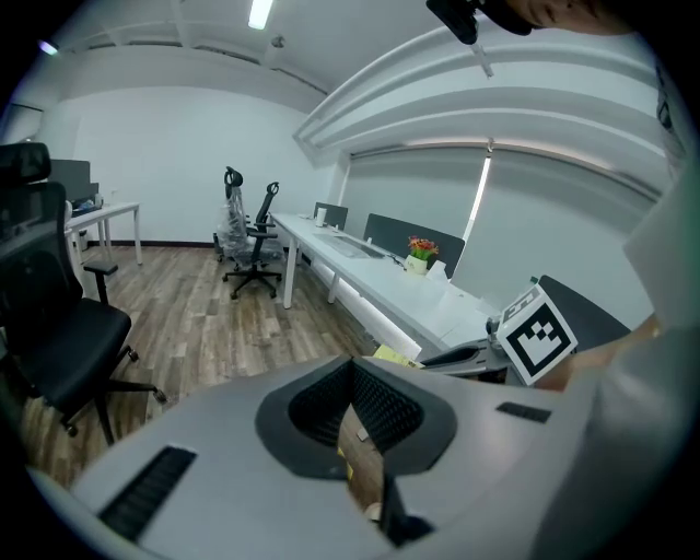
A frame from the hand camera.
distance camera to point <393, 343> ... 132 cm
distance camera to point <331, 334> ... 135 cm
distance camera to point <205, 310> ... 111 cm
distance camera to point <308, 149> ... 236 cm
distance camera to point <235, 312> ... 123 cm
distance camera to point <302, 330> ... 129 cm
